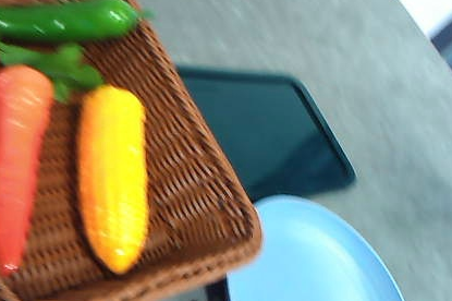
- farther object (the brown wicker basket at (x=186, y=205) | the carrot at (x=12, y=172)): brown wicker basket
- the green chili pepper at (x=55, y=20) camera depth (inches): 14.9
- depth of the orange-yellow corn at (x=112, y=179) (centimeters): 31.6
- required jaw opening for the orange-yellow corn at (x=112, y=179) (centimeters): 4.6
